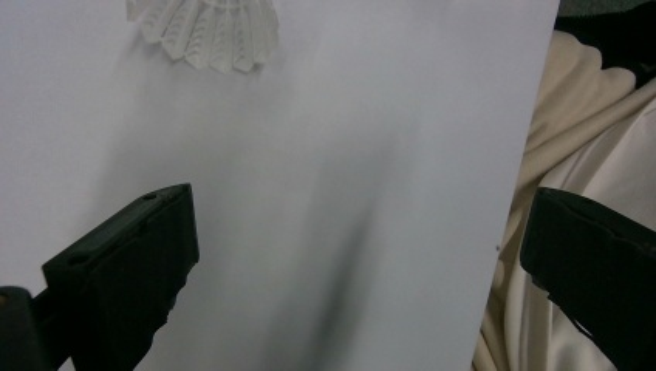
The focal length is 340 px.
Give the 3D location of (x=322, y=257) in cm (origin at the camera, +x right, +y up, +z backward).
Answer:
(-0.3, -3.5, -16.6)

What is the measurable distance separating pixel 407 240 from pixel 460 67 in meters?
0.10

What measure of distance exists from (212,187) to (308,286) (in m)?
0.07

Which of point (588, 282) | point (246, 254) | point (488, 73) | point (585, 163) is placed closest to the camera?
point (588, 282)

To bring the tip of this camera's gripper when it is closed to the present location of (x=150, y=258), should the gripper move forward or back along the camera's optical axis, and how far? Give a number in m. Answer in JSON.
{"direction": "back", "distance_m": 0.043}

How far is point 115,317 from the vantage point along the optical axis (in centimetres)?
6.1

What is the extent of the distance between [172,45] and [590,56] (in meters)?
0.29

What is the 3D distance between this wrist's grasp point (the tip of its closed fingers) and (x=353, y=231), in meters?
0.06

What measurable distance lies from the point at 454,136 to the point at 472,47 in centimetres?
5.3

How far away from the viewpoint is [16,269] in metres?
0.15

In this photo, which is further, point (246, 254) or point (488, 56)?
point (488, 56)

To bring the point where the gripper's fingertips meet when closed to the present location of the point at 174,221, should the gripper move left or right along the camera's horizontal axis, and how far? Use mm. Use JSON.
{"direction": "left", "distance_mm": 46}

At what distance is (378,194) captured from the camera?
17.2 centimetres

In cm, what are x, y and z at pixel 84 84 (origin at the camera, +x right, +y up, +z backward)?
(-12.0, 5.0, -16.4)

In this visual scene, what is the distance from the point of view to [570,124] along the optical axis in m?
0.24

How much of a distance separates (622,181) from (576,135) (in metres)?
0.04

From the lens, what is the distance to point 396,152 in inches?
6.91

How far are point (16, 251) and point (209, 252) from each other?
0.09m

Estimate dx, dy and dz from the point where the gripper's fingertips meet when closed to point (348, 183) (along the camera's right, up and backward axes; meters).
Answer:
(0.001, 0.009, -0.058)

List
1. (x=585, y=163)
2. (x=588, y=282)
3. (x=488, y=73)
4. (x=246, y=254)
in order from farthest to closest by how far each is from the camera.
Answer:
1. (x=585, y=163)
2. (x=488, y=73)
3. (x=246, y=254)
4. (x=588, y=282)

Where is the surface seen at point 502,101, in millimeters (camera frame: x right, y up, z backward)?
(96, 47, -184)

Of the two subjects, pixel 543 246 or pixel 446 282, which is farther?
pixel 446 282

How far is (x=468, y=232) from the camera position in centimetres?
17.5

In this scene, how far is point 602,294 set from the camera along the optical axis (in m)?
0.07

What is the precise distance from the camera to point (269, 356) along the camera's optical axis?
15.9 centimetres

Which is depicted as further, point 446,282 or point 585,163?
point 585,163

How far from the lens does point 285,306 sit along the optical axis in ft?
0.53
